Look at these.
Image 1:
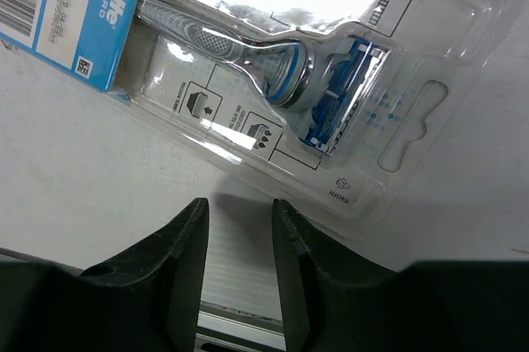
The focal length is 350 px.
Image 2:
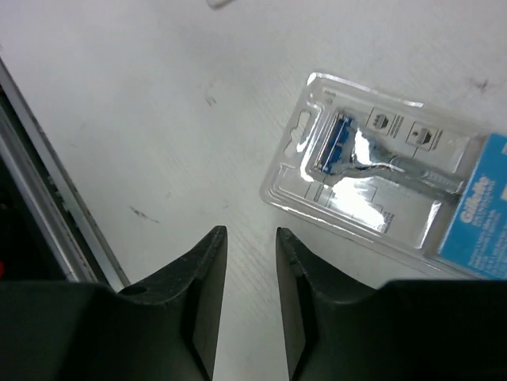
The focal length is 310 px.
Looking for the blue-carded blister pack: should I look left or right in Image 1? left
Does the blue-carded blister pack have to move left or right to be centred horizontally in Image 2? left
